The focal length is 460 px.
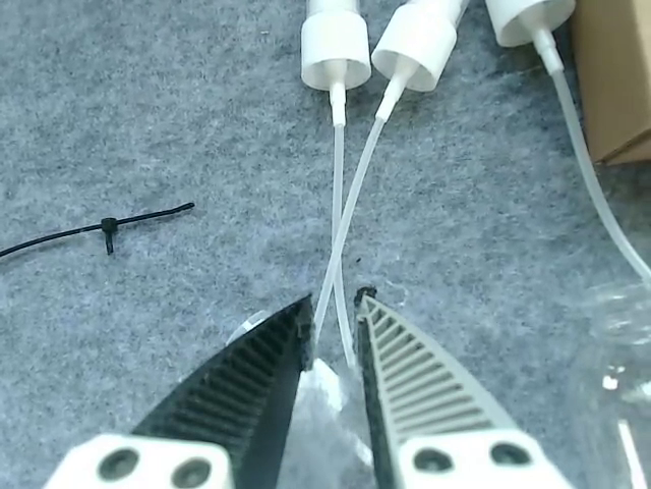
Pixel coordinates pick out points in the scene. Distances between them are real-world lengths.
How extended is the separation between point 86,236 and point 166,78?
0.222 ft

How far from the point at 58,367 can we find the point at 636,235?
0.681 feet

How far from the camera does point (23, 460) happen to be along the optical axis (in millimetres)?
177

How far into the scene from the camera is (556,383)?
0.14 meters

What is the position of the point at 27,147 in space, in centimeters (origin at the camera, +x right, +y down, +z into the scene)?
(-11.9, -3.9, 18.5)

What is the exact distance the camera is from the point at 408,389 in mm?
90

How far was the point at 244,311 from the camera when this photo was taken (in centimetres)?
16.4

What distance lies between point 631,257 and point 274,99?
129 mm

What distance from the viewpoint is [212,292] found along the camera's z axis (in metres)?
0.17

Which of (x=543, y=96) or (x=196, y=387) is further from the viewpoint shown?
(x=543, y=96)

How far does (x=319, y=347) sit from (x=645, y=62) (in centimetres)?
12.1

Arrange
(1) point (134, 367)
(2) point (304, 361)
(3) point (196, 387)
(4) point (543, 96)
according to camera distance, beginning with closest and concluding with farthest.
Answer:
(3) point (196, 387)
(2) point (304, 361)
(4) point (543, 96)
(1) point (134, 367)

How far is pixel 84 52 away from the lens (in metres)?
0.18

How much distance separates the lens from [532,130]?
0.15 m

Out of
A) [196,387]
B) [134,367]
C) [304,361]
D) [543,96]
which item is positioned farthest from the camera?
[134,367]

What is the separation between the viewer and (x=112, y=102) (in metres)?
0.18

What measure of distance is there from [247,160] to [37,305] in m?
0.10

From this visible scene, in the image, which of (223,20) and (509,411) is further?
(223,20)

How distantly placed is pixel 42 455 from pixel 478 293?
17.3cm

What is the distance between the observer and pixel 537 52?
15.1cm

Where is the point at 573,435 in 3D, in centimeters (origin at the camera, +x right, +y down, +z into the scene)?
(7.7, 5.9, 14.3)

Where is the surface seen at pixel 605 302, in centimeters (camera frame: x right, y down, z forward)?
(8.7, 1.8, 14.3)

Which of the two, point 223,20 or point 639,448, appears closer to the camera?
point 639,448
